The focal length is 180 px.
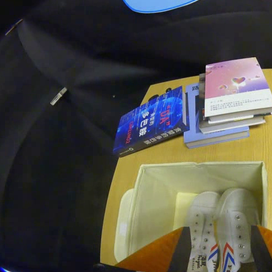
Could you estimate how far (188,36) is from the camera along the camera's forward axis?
53.3 centimetres

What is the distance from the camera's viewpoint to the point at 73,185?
0.80m

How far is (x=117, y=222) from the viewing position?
460 mm

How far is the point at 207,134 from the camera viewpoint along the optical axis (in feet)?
1.31

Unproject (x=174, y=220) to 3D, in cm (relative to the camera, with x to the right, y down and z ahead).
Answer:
(7.0, 20.9, 34.9)

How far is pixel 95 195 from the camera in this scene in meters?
0.85

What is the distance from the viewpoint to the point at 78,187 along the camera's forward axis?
814 millimetres

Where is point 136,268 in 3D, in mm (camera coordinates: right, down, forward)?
(-11, 84, 79)

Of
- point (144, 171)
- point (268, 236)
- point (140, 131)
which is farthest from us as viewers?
point (140, 131)

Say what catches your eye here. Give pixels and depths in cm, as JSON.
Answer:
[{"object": "open cream fabric storage box", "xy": [200, 173], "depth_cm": 25.6}, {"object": "dark blue book", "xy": [150, 121], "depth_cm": 51.2}]

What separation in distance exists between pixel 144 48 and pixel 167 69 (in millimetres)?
146

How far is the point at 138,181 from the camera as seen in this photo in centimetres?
27.4

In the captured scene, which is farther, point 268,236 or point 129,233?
point 129,233

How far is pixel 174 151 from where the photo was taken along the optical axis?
0.47 m

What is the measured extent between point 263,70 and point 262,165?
1.650ft

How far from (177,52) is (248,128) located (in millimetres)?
444

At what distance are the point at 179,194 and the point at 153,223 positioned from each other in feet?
0.37

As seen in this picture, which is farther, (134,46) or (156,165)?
(134,46)
